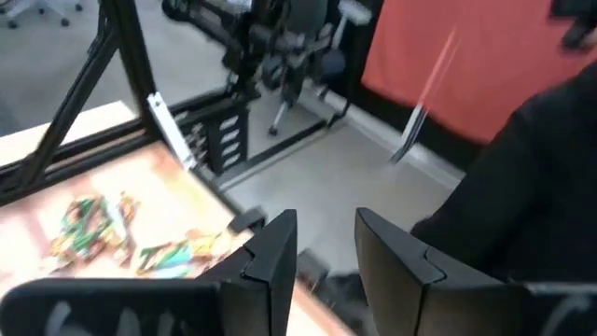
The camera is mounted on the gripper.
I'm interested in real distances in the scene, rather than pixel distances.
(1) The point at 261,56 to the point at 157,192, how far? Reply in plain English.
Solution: Straight-line distance, the point at 261,56 to the point at 157,192: 0.36 m.
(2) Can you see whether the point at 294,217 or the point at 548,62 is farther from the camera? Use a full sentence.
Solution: Of the point at 294,217 and the point at 548,62, the one with the larger depth is the point at 548,62.
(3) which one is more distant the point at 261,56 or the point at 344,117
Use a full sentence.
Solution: Of the point at 261,56 and the point at 344,117, the one with the larger depth is the point at 344,117.
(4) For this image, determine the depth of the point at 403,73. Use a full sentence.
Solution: The scene depth at the point at 403,73 is 1.87 m.
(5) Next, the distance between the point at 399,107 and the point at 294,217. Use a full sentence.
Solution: The segment joining the point at 399,107 and the point at 294,217 has a length of 2.10 m.
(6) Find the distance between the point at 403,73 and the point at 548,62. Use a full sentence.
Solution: From the point at 403,73 to the point at 548,62 it is 0.73 m.
